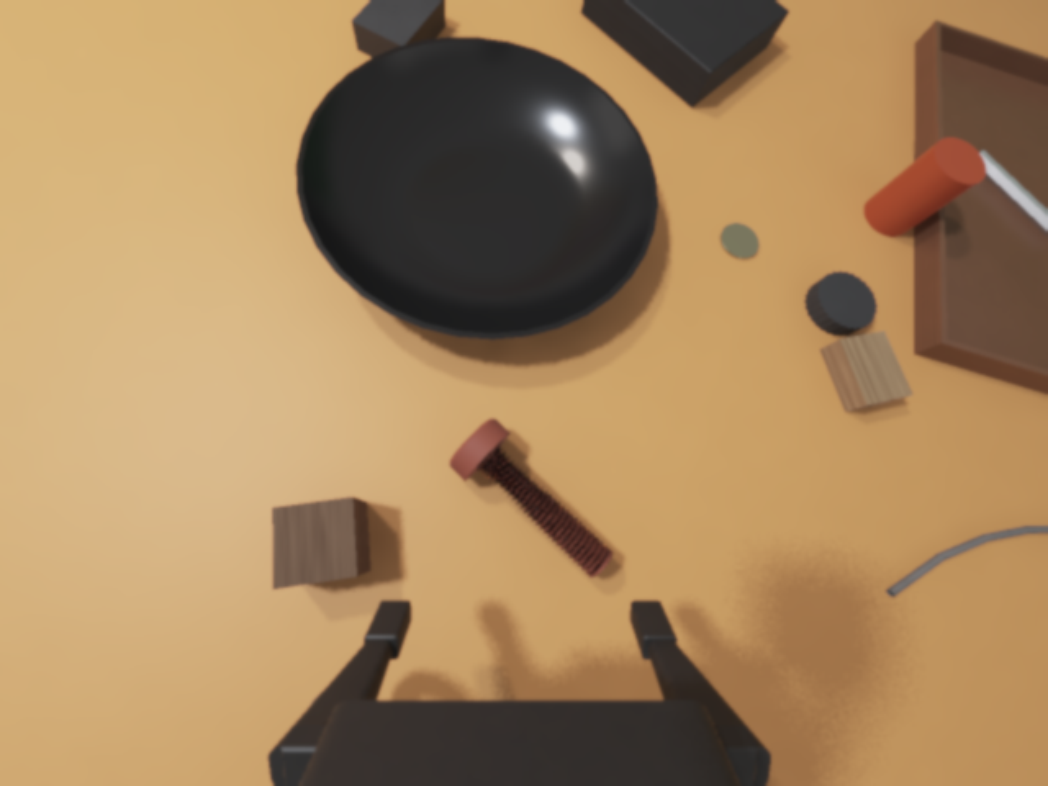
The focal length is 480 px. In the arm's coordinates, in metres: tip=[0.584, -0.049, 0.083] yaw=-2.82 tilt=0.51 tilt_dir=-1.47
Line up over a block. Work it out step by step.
Block: at (865, 370)
Where the gripper would land: (503, 588)
Offset right in the image: about 0.193 m
Offset up in the image: about 0.108 m
Image right, in the arm's axes = (cos(yaw), sin(yaw)) = (cos(-2.82), sin(-2.82)) = (-0.949, -0.316)
Image up, in the arm's axes = (-sin(yaw), cos(yaw)) = (0.316, -0.949)
Move = offset right * image right + offset up * image up = 0.193 * (-0.949, -0.316) + 0.108 * (0.316, -0.949) = (-0.149, -0.163) m
New position = tip + move = (0.584, -0.049) + (-0.149, -0.163) = (0.435, -0.212) m
Length of the move = sqrt((-0.149)^2 + (-0.163)^2) = 0.221 m
Lined up to begin with (within 0.02 m)? 0.221 >= 0.02, so no
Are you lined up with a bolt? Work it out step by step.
Bolt: at (529, 496)
Where the gripper would land: (503, 588)
Offset right in the image: about 0.009 m
Offset up in the image: about 0.040 m
Image right, in the arm's axes = (cos(yaw), sin(yaw)) = (cos(-2.82), sin(-2.82)) = (-0.949, -0.316)
Image up, in the arm's axes = (-sin(yaw), cos(yaw)) = (0.316, -0.949)
Move = offset right * image right + offset up * image up = 0.009 * (-0.949, -0.316) + 0.040 * (0.316, -0.949) = (0.004, -0.041) m
New position = tip + move = (0.584, -0.049) + (0.004, -0.041) = (0.588, -0.090) m
Length of the move = sqrt(0.004^2 + (-0.041)^2) = 0.041 m
Lined up (within 0.02 m)? 0.041 >= 0.02, so no
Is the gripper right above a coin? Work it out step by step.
Coin: at (739, 241)
Where the gripper would land: (503, 588)
Offset right in the image: about 0.139 m
Offset up in the image: about 0.194 m
Image right, in the arm's axes = (cos(yaw), sin(yaw)) = (cos(-2.82), sin(-2.82)) = (-0.949, -0.316)
Image up, in the arm's axes = (-sin(yaw), cos(yaw)) = (0.316, -0.949)
Move = offset right * image right + offset up * image up = 0.139 * (-0.949, -0.316) + 0.194 * (0.316, -0.949) = (-0.071, -0.228) m
New position = tip + move = (0.584, -0.049) + (-0.071, -0.228) = (0.513, -0.277) m
Length of the move = sqrt((-0.071)^2 + (-0.228)^2) = 0.239 m
Lined up (within 0.02 m)? 0.239 >= 0.02, so no
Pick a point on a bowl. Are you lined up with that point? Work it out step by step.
Bowl: at (477, 187)
Where the gripper would land: (503, 588)
Offset right in the image: about -0.018 m
Offset up in the image: about 0.215 m
Image right, in the arm's axes = (cos(yaw), sin(yaw)) = (cos(-2.82), sin(-2.82)) = (-0.949, -0.316)
Image up, in the arm's axes = (-sin(yaw), cos(yaw)) = (0.316, -0.949)
Move = offset right * image right + offset up * image up = -0.018 * (-0.949, -0.316) + 0.215 * (0.316, -0.949) = (0.085, -0.198) m
New position = tip + move = (0.584, -0.049) + (0.085, -0.198) = (0.669, -0.247) m
Length of the move = sqrt(0.085^2 + (-0.198)^2) = 0.215 m
Lined up (within 0.02 m)? 0.215 >= 0.02, so no
